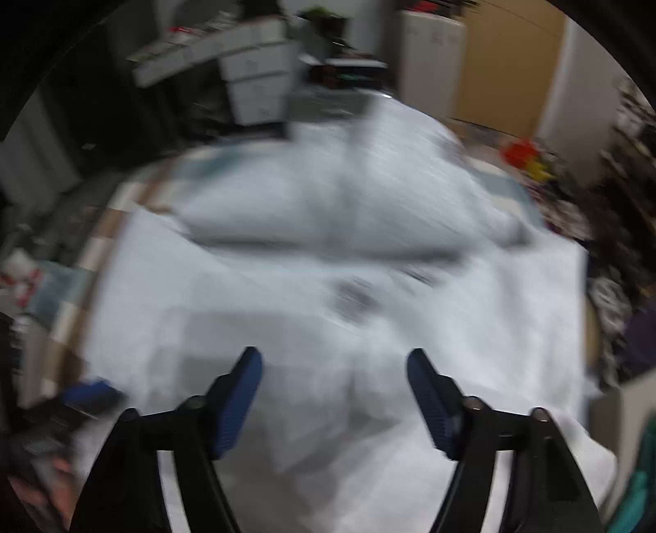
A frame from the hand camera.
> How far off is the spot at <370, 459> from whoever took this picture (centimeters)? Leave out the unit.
15.5
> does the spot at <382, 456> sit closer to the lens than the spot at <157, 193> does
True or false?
True
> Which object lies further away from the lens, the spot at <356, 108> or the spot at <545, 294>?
spot at <356, 108>
